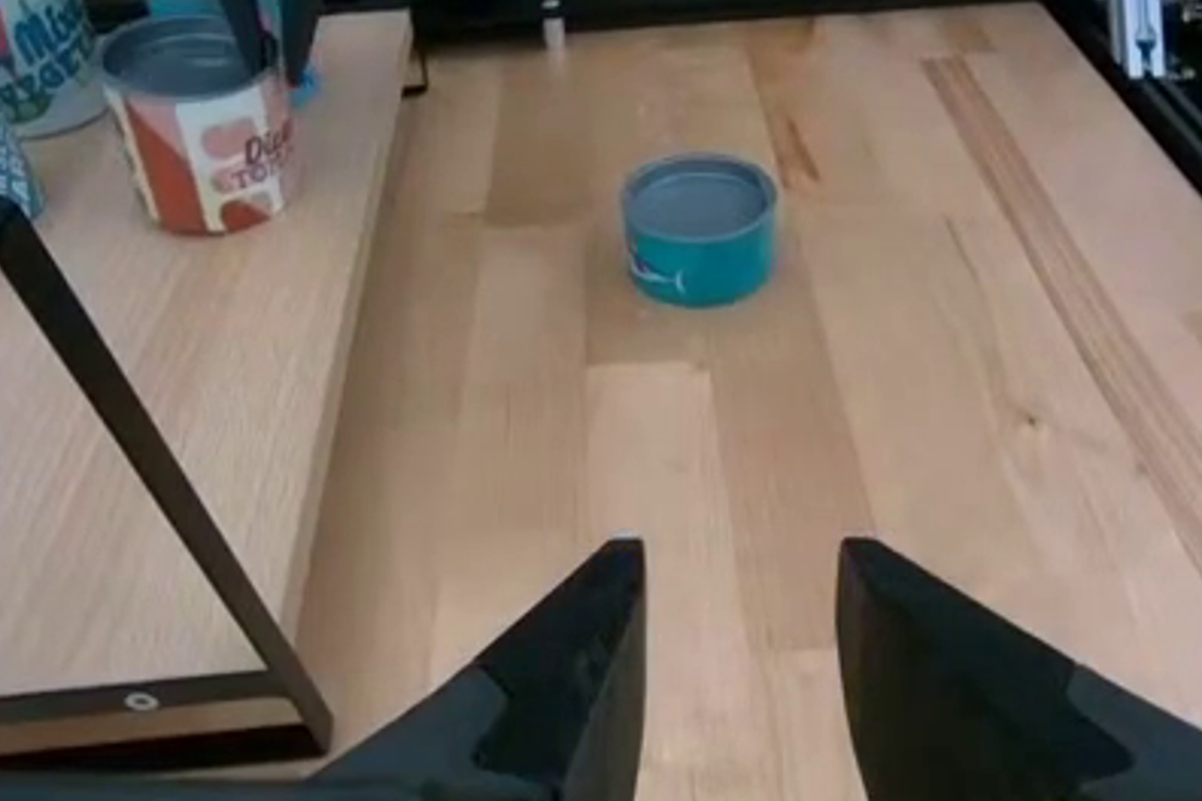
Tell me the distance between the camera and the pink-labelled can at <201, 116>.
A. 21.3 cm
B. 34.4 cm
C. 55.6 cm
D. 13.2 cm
B.
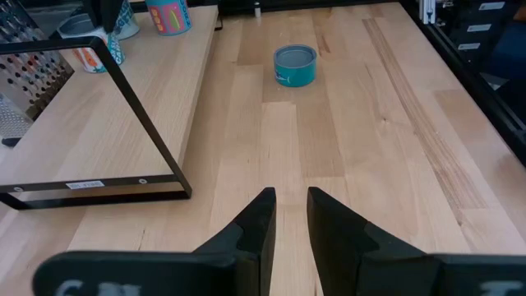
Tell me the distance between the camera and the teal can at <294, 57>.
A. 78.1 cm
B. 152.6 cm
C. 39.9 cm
C.
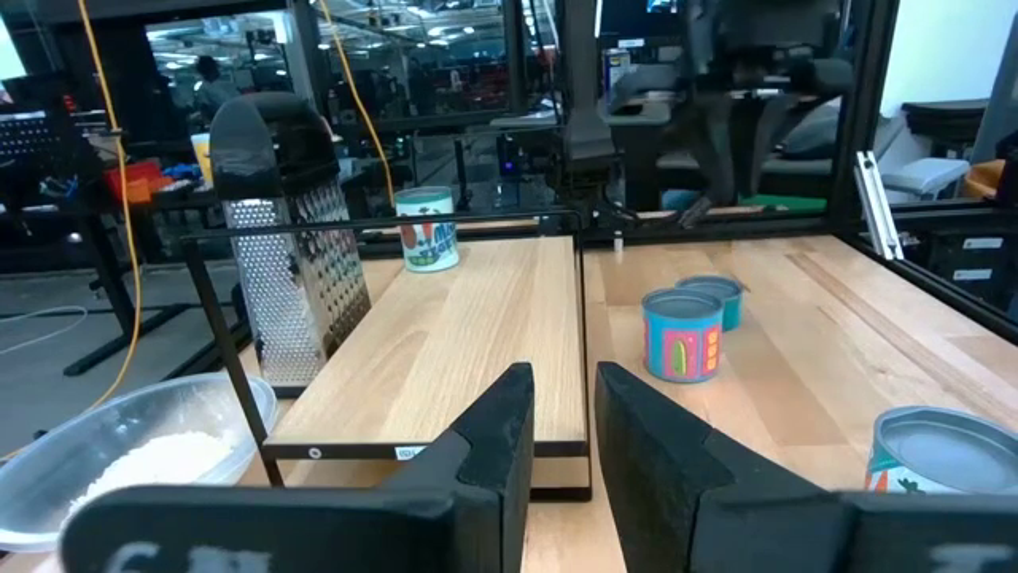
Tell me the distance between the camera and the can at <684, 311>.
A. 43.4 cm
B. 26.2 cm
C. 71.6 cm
A.
